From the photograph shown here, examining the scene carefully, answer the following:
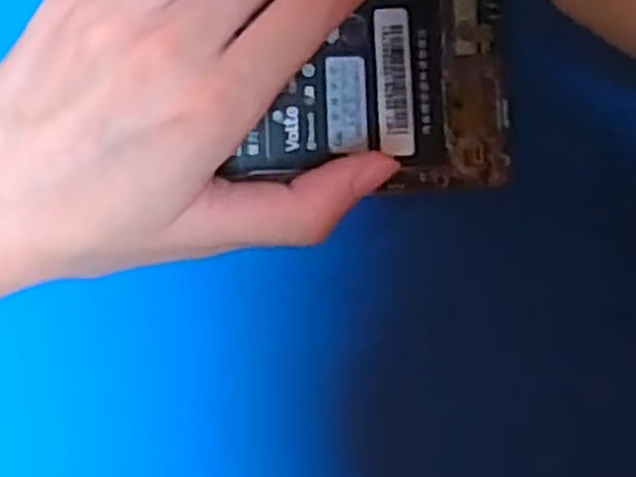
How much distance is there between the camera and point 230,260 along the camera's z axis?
28.8 centimetres

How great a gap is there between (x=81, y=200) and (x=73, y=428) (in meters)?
0.100

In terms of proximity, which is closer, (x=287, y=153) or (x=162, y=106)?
(x=162, y=106)

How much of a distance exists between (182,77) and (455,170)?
10.2cm

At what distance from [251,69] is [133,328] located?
0.368 feet

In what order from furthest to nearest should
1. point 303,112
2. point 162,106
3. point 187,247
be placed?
point 303,112
point 187,247
point 162,106

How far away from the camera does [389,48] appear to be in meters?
0.272

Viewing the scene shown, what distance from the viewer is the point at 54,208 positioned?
0.223 meters

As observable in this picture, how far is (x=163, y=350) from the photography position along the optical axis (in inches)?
11.51

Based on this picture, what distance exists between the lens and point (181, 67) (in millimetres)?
210

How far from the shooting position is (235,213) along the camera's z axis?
0.764 feet

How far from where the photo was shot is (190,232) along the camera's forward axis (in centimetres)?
23.3

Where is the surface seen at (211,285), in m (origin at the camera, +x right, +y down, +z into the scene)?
(-0.036, 0.015, 0.290)

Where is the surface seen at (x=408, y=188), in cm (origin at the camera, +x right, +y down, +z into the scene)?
(2.7, -1.6, 27.6)

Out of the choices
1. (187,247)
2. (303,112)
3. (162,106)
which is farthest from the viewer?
(303,112)

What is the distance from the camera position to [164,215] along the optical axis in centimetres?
22.7

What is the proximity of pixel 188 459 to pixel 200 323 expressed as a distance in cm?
4.5

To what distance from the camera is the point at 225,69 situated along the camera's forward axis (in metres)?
0.212

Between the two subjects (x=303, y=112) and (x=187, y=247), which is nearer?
(x=187, y=247)

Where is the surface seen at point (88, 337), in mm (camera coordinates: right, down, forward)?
(-76, 32, 283)

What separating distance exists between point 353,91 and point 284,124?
0.024m
